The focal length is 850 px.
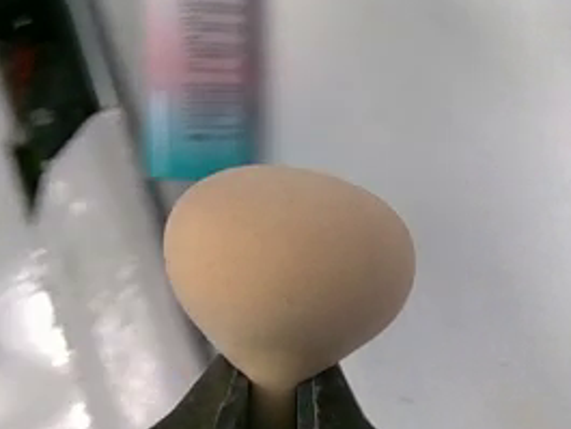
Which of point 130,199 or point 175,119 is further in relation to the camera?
point 130,199

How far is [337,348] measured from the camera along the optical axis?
4.70 inches

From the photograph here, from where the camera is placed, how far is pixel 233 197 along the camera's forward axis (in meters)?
0.12

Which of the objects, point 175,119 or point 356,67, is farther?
point 175,119

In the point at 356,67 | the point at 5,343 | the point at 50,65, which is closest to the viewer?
the point at 356,67

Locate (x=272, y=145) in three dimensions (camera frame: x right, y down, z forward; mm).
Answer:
(-5, -29, 369)

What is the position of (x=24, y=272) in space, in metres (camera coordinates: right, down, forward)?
(-0.175, 0.040, 0.573)

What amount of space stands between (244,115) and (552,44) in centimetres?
14.5

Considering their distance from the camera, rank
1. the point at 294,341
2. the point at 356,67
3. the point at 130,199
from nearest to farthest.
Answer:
1. the point at 294,341
2. the point at 356,67
3. the point at 130,199

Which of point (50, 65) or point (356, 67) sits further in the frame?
point (50, 65)

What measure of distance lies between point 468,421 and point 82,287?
0.908 ft

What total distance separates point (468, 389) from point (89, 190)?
0.27 metres

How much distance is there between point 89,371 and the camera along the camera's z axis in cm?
51.0

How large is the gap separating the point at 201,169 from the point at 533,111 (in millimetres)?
143

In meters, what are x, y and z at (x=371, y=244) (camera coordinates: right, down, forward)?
(0.013, 0.004, 0.123)

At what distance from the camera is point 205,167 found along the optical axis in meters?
0.36

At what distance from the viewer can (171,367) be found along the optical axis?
43.5 centimetres

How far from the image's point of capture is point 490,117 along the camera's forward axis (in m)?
0.28

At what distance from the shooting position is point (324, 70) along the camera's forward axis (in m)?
0.34

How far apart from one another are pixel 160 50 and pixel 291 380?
0.834ft

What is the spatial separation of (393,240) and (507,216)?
0.17 metres

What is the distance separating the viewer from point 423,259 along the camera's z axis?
31.0cm

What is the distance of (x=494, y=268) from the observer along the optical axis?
286 mm
